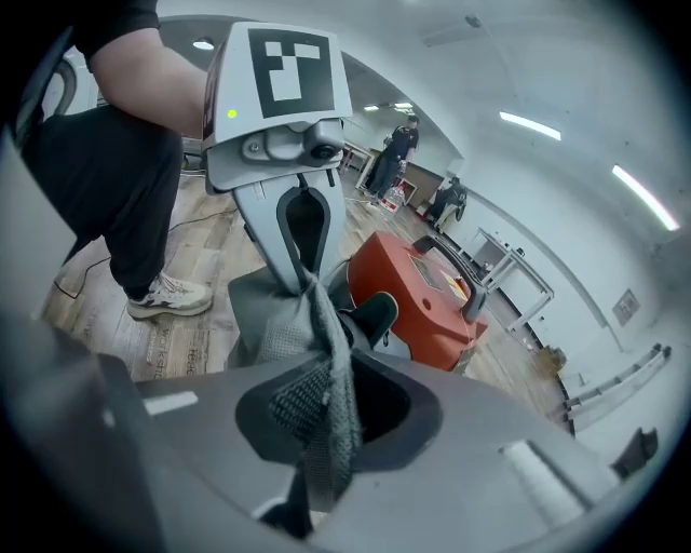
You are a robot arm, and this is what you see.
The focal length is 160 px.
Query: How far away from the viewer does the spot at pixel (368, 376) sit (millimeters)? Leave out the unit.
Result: 79
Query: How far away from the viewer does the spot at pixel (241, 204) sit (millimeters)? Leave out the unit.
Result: 97
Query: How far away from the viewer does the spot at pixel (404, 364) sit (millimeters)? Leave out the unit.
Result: 80
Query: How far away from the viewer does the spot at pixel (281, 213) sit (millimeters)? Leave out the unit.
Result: 119
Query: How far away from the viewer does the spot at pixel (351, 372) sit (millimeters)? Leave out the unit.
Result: 92
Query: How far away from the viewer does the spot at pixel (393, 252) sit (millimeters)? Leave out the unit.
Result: 191
